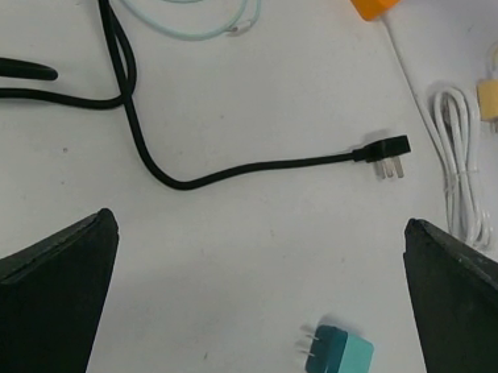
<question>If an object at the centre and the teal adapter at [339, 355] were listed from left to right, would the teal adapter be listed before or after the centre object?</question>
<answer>after</answer>
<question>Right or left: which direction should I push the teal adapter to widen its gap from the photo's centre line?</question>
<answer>right</answer>
